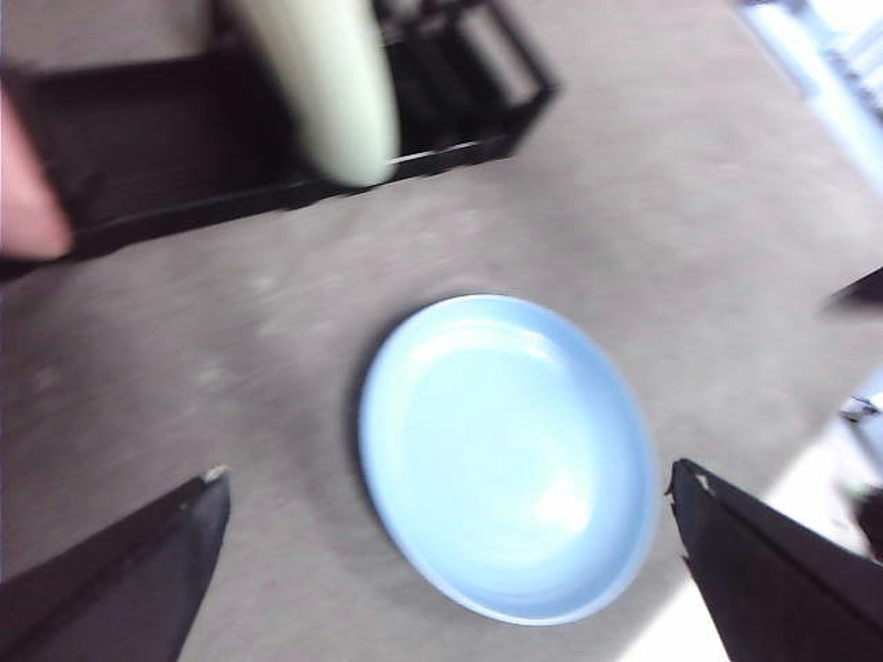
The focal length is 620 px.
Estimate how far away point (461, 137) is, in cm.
48.3
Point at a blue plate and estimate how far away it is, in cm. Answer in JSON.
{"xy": [511, 462], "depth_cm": 39.7}
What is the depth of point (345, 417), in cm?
36.9
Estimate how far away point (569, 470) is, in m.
0.413
